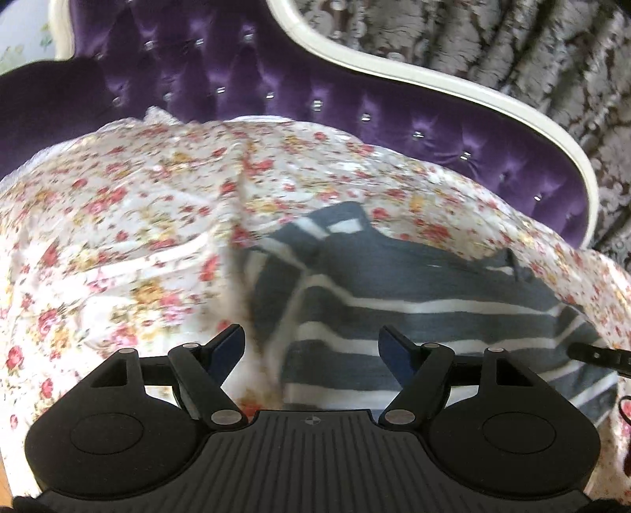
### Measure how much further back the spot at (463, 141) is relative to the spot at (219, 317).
approximately 23.2 cm

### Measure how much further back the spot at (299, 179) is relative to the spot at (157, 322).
approximately 15.7 cm

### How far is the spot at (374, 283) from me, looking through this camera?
approximately 22.5 cm

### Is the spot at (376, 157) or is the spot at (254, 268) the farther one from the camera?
the spot at (376, 157)

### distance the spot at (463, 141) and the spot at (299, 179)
approximately 30.4 cm

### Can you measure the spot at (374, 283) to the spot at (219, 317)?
approximately 11.9 cm

